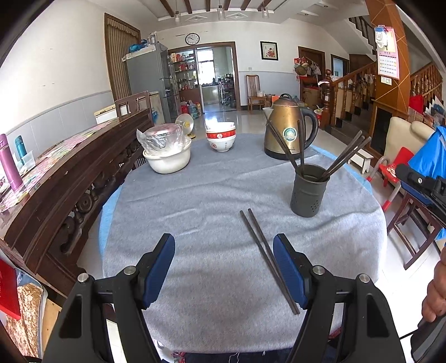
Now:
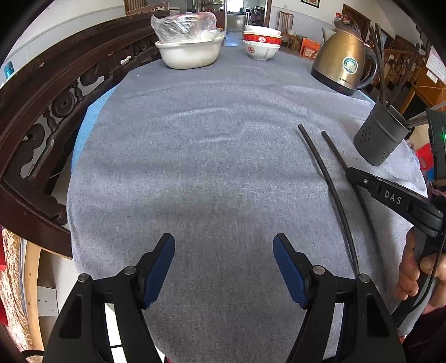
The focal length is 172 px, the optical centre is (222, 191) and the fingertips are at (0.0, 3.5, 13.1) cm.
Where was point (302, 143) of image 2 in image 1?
[243, 223]
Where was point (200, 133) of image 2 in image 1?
[180, 229]
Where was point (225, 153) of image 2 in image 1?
[194, 240]
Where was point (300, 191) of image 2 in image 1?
[238, 254]
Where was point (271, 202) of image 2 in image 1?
[220, 263]
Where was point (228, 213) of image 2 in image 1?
[196, 272]
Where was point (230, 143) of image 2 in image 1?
[197, 233]
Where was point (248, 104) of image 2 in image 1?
[209, 202]
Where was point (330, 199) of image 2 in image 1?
[261, 254]
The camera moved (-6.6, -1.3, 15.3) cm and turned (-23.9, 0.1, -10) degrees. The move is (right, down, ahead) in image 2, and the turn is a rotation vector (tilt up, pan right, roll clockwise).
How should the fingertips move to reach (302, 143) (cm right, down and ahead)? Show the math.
Match in image 1: (243, 223)
Lens distortion: too large to triangulate
Estimated depth ≈ 21.8 cm
Right of the camera ≈ 11.3 cm
Down from the camera ≈ -6.8 cm
Offset = (right, down, depth) - fingertips = (11.3, -6.8, 21.8) - (0.0, 3.5, 13.1) = (11.3, -10.3, 8.7) cm
Between the fingers? no
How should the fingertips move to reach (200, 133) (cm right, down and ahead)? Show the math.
Match in image 1: (180, 229)
Lens distortion: too large to triangulate
Estimated depth ≈ 21.9 cm
Right of the camera ≈ -3.0 cm
Down from the camera ≈ -7.7 cm
Offset = (right, down, depth) - fingertips = (-3.0, -7.7, 21.9) - (0.0, 3.5, 13.1) = (-3.0, -11.2, 8.8) cm
Between the fingers? no
